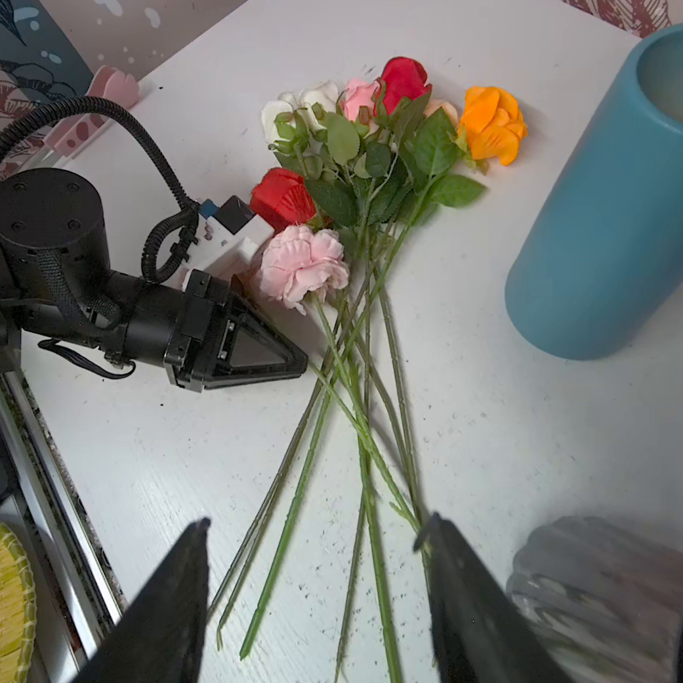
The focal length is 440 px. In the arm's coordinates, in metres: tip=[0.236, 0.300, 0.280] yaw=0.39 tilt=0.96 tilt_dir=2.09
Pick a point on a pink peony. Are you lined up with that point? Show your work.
Pink peony: at (303, 268)
Where the gripper would land, going straight down: (381, 538)
Error right in the picture ≈ -0.047 m
Error up in the picture ≈ 0.189 m
Picture right, in the arm's axes = (cos(yaw), sin(yaw)) = (cos(0.39), sin(0.39)) = (0.925, 0.380)
Picture up, in the arm's axes = (-sin(yaw), cos(yaw)) = (-0.380, 0.925)
Move = error right × picture right + error up × picture up = -0.047 × (0.925, 0.380) + 0.189 × (-0.380, 0.925) = (-0.115, 0.157) m
Goal = tip + move = (0.236, 0.300) + (-0.115, 0.157) = (0.121, 0.457) m
Length of the move = √((-0.115)² + 0.157²) = 0.195 m
Lined up (within 0.02 m)? 0.195 ≥ 0.02, so no
